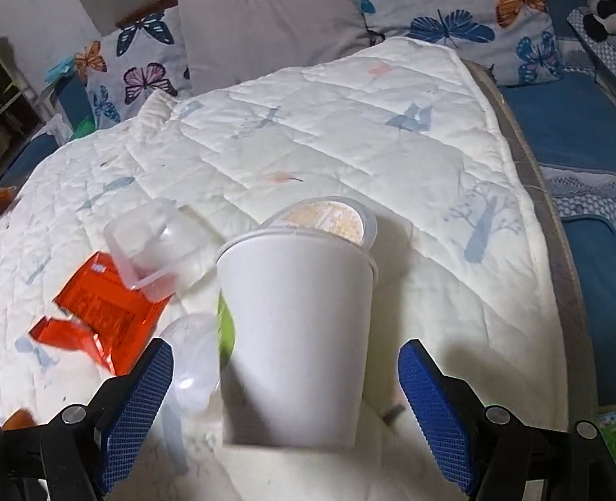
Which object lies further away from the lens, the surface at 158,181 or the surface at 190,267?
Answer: The surface at 158,181
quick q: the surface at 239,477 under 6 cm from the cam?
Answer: No
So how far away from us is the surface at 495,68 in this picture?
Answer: About 74.5 cm
